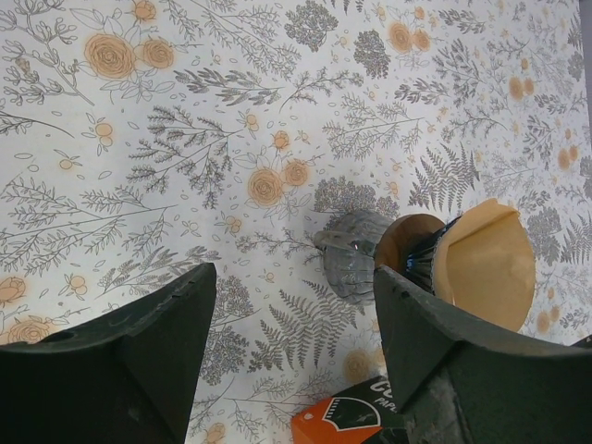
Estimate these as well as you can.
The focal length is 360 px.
Q1. distance camera the orange filter box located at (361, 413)
Give it in centimetres. Just the number.
A1. 36.9

Q2. distance from fingertips to the brown paper coffee filter, in centimetres? Just the number.
A2. 22.3

